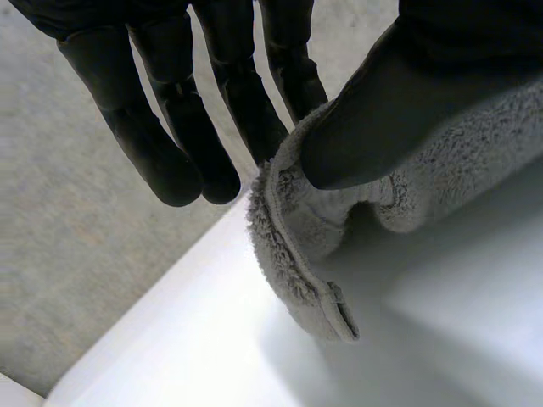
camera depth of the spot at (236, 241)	53 centimetres
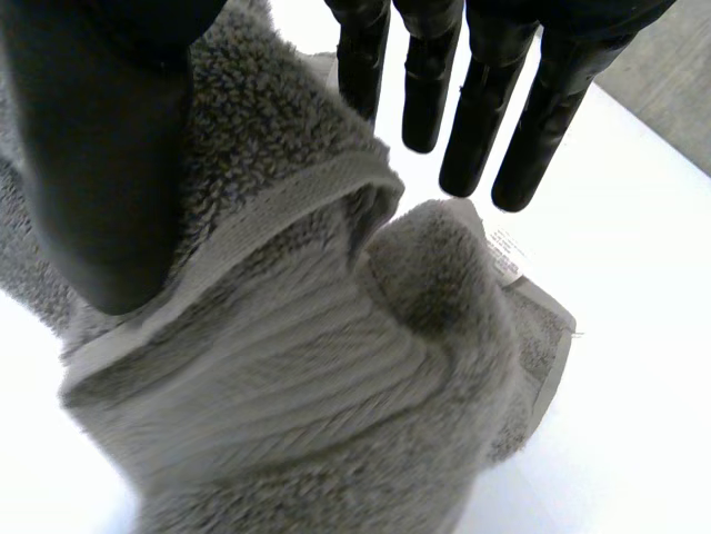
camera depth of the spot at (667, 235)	44 centimetres
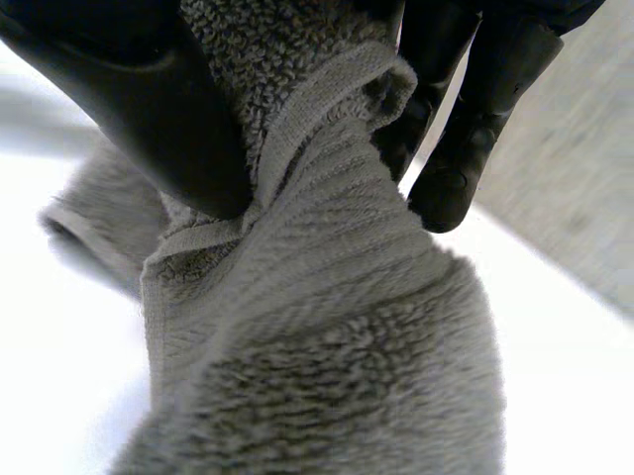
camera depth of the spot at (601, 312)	53 centimetres
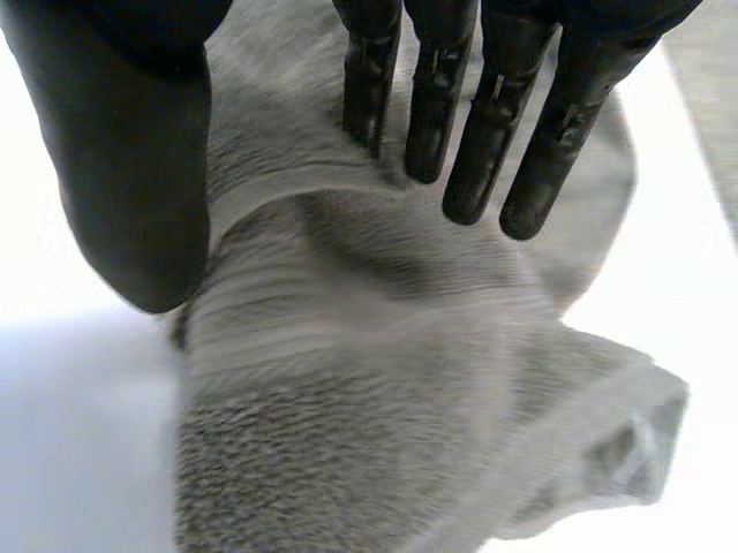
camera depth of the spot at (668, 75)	62 centimetres
